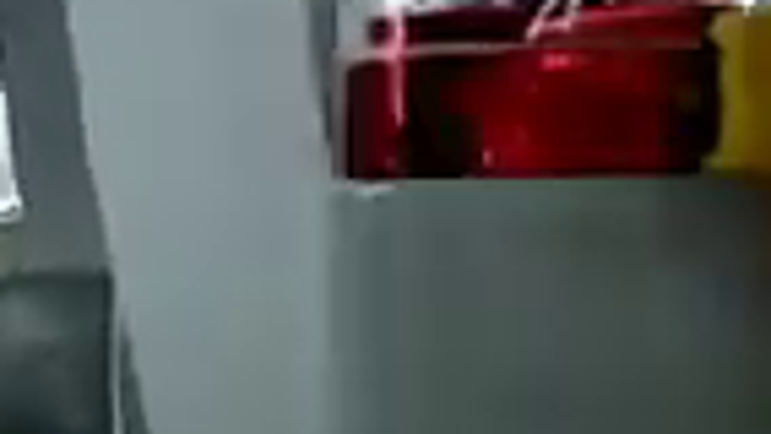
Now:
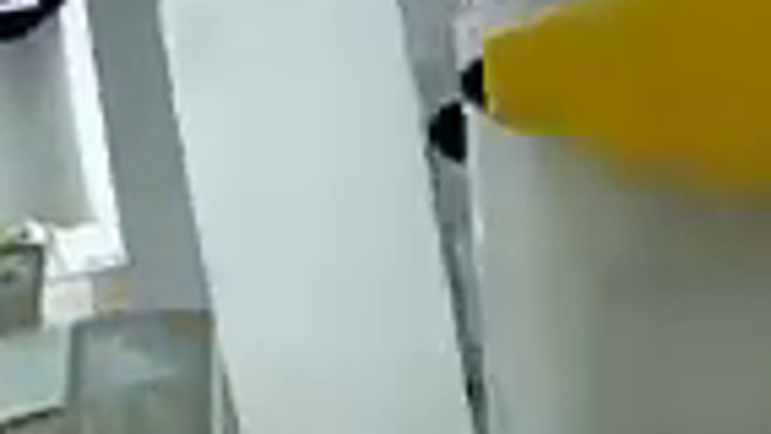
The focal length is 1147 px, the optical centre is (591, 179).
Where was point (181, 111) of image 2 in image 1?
[79, 66]
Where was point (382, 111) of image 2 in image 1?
[278, 69]
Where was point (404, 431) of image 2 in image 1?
[297, 393]
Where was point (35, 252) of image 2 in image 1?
out of view
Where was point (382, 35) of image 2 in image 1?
out of view
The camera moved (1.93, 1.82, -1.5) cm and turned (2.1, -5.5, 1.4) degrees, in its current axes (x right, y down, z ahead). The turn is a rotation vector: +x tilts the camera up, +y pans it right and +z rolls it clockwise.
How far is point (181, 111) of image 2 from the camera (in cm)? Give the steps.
Same point in image 1: (79, 66)
Lens distortion: too large to triangulate
Depth ≈ 284.4 cm
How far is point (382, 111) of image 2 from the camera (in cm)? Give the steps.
Same point in image 1: (278, 69)
Lens distortion: too large to triangulate
Depth ≈ 322.0 cm
